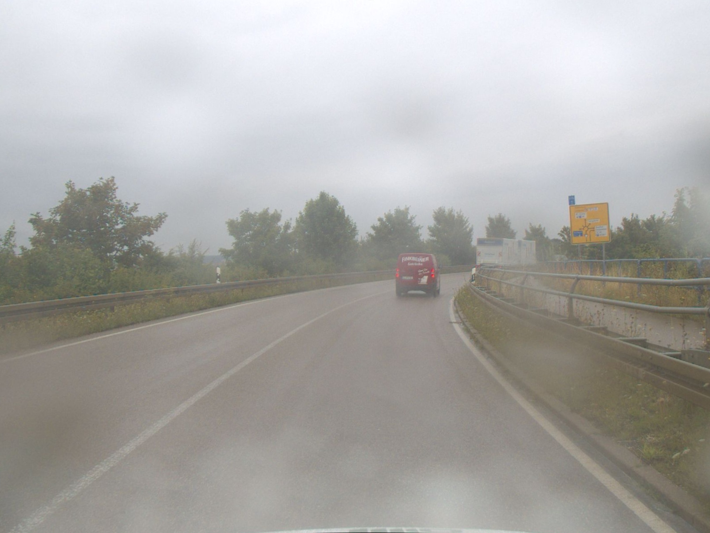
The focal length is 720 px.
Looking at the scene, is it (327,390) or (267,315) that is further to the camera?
(267,315)

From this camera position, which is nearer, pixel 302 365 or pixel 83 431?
pixel 83 431

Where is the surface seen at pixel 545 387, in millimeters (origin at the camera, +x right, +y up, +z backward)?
(2264, -1379, -8500)

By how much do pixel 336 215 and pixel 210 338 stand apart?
43.1 m

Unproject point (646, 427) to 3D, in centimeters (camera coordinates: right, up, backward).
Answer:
(243, -127, -594)

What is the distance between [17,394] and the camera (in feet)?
26.8

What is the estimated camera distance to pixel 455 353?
39.3 feet

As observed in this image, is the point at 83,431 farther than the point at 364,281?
No

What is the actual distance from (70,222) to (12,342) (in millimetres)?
14338

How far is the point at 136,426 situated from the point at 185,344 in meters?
6.88

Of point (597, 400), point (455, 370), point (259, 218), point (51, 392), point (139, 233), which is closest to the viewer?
point (597, 400)

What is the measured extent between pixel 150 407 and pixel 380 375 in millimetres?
3337

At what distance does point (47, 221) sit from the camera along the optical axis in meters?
24.3

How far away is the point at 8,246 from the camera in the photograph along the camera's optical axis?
69.9ft

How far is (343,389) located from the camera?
28.6ft

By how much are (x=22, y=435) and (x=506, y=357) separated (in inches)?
285

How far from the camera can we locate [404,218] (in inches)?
2995

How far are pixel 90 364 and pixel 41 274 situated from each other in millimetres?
12330

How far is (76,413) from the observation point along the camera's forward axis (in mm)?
7218

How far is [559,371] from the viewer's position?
26.5ft

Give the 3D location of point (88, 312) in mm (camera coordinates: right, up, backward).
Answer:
(-5975, -975, -16188)

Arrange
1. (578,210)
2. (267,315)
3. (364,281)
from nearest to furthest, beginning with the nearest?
1. (267,315)
2. (364,281)
3. (578,210)

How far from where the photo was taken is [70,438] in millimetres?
6214
